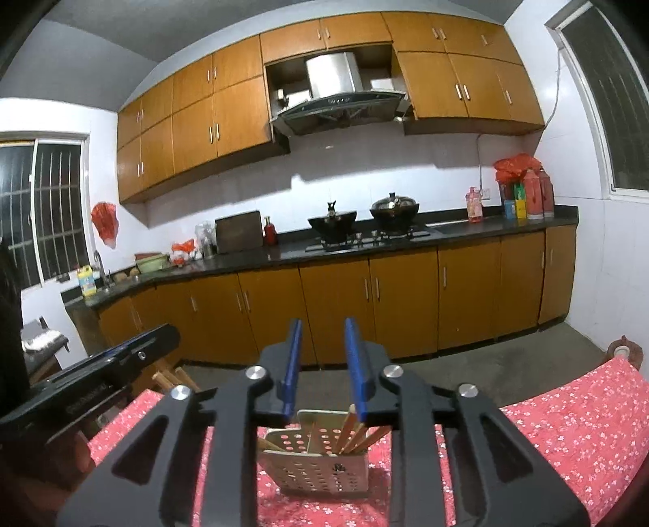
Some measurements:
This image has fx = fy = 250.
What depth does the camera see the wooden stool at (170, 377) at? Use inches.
About 7.1 in.
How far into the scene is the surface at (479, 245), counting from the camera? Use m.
Its depth is about 1.201 m.
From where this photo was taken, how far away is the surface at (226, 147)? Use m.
Approximately 1.469 m.
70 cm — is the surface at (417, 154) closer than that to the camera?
No.
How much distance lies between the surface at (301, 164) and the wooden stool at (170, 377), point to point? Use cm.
They're about 184.0 cm apart.
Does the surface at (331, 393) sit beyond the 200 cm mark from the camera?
No.
